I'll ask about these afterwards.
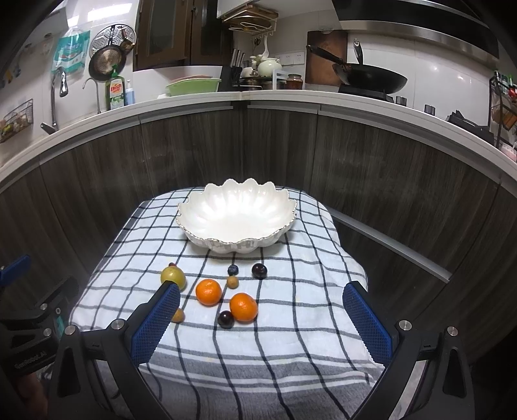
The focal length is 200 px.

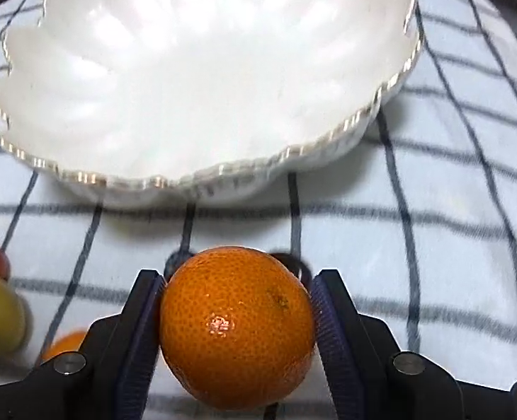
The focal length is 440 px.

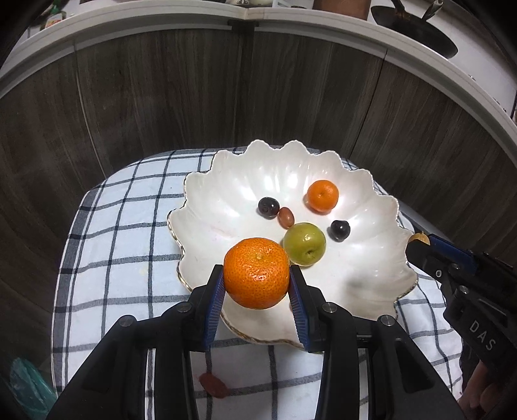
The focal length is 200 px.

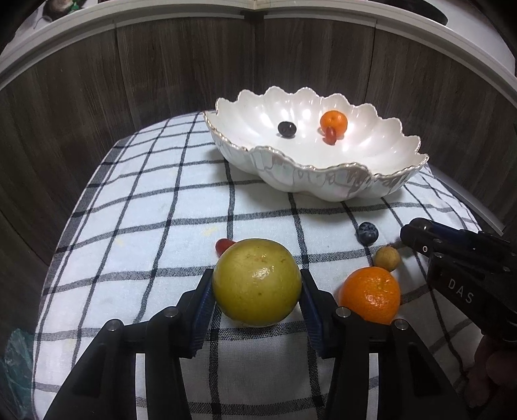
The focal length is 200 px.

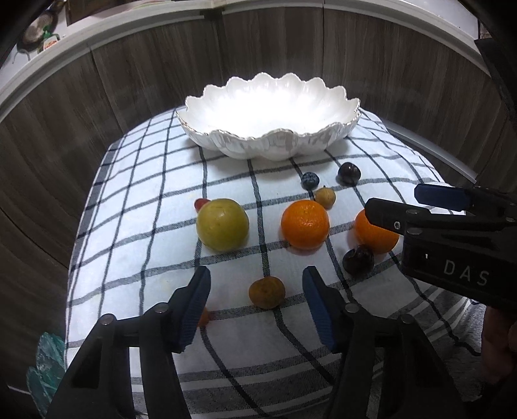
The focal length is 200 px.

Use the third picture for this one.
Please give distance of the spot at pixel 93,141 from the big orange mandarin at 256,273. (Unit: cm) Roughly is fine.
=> 41 cm
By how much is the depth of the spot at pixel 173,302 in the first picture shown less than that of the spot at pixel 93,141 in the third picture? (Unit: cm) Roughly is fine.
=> 17 cm
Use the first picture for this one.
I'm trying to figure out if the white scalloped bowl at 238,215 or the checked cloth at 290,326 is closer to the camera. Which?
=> the checked cloth
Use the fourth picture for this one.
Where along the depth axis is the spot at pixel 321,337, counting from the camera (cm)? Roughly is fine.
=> 6 cm
